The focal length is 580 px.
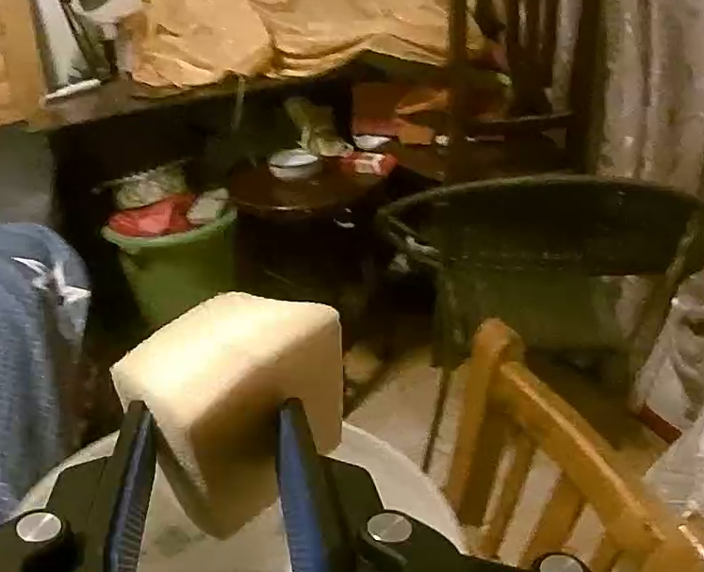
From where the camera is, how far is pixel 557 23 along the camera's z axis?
3.264ft

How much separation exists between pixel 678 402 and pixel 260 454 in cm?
106.6

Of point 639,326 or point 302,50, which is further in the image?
point 302,50

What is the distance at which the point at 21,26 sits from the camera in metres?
1.469

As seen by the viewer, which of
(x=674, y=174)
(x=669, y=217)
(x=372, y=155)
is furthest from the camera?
(x=372, y=155)

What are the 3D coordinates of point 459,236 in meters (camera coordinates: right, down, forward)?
(0.133, -0.059, 0.700)

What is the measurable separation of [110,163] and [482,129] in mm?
837

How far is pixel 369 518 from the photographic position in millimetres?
86

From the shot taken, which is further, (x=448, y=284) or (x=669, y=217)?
(x=448, y=284)

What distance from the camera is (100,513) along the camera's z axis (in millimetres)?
80

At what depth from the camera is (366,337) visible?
1.364 metres

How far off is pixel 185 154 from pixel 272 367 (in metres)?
1.305

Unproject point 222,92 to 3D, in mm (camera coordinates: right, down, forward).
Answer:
(-264, -412, 1165)

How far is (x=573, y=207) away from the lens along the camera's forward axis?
0.623m

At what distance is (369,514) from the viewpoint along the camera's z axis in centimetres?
8.8

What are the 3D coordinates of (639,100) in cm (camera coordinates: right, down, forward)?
(52.9, -31.3, 90.6)

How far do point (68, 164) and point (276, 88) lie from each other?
51.9cm

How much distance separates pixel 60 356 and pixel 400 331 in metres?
0.919

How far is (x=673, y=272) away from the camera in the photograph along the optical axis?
97.5 centimetres

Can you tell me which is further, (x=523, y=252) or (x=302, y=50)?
(x=302, y=50)

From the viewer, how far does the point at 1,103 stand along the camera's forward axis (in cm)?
150.9

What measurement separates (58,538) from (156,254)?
4.003 ft

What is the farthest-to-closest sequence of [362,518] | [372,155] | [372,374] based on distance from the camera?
[372,374] → [372,155] → [362,518]
